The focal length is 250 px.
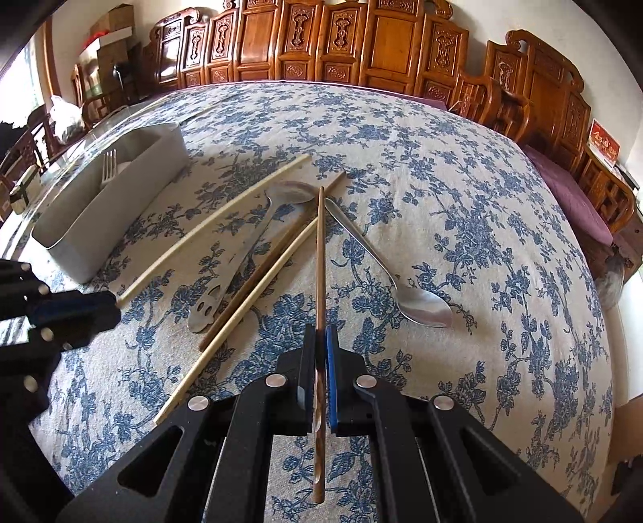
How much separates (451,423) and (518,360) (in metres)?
0.132

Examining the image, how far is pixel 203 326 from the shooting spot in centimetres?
14.1

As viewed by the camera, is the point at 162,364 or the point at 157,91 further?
the point at 157,91

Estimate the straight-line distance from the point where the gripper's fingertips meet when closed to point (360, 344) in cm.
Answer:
2.6

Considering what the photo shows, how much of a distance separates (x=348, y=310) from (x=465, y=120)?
57.3 cm

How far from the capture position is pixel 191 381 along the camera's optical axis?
121mm

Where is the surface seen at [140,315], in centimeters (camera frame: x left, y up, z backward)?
(13.0, -3.1, -14.2)

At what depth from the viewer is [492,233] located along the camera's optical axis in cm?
20.3

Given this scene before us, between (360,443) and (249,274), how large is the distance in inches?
5.03

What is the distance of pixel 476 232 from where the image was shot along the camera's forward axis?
20.2cm

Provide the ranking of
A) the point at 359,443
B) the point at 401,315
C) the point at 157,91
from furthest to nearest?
the point at 157,91, the point at 401,315, the point at 359,443

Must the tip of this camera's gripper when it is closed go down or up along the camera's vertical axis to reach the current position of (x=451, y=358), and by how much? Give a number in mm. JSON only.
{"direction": "down", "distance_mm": 18}

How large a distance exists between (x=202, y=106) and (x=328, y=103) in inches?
10.98

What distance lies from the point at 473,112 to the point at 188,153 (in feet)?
2.669

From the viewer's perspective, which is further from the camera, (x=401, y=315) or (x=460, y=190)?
(x=460, y=190)

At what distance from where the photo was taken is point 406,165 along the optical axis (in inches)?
10.29

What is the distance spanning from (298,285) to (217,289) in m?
0.056

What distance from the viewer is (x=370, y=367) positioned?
0.433 feet

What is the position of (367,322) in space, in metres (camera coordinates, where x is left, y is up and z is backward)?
(-0.029, -0.031, -0.149)

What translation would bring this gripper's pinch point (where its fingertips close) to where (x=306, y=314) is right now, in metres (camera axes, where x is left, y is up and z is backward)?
(0.009, 0.011, -0.021)

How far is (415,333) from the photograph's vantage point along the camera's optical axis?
14.5 cm

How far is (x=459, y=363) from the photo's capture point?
0.434ft

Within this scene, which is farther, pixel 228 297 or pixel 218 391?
pixel 228 297

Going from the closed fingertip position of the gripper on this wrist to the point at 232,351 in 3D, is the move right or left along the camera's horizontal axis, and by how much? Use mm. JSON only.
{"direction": "left", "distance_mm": 53}

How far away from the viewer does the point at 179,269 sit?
0.545 feet

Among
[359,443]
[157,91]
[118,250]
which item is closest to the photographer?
[359,443]

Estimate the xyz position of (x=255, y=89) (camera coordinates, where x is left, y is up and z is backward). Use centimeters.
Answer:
(16.0, 44.9, -47.5)
